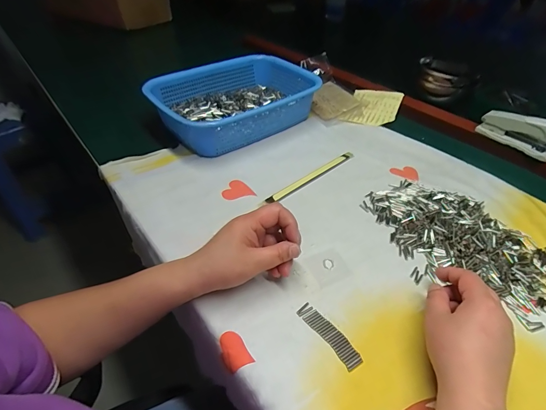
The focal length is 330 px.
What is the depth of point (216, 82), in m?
0.59
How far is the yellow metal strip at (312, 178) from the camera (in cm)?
51.7
